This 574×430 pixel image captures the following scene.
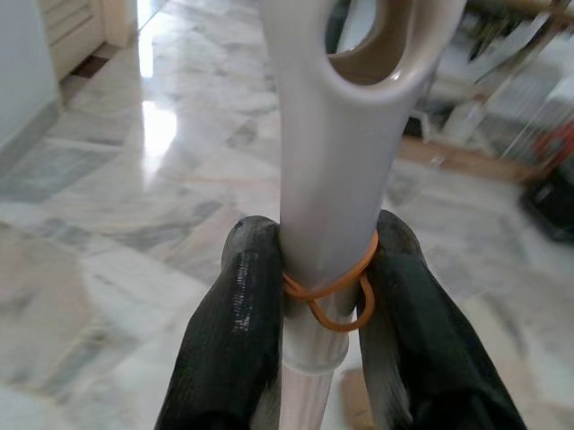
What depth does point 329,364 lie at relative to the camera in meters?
0.103

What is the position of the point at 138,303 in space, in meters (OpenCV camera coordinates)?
(-0.367, 0.213, 0.871)

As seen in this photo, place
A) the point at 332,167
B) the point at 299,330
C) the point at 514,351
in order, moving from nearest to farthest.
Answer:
the point at 332,167 < the point at 299,330 < the point at 514,351

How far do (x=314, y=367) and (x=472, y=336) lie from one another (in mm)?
52

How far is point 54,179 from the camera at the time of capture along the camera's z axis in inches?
41.70

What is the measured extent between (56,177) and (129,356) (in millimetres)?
599

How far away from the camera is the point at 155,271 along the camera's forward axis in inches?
36.61

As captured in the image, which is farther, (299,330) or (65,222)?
(65,222)

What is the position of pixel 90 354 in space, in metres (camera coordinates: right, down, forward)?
(-0.443, 0.307, 0.796)

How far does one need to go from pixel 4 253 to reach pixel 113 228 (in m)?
0.243

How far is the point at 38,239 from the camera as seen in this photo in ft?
2.995

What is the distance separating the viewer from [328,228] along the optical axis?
0.068 metres

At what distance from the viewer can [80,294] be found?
85.6 centimetres

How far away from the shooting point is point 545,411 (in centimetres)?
93.2

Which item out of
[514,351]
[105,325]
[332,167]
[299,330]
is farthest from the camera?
[514,351]

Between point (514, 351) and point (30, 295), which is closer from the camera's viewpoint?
point (30, 295)

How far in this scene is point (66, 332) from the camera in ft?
2.661

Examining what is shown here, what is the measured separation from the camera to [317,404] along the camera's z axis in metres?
0.129

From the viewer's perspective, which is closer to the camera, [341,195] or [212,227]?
[341,195]

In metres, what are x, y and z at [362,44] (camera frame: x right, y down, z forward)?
(0.013, -0.031, 0.067)

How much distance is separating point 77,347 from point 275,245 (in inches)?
35.79

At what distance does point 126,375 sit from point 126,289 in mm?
199
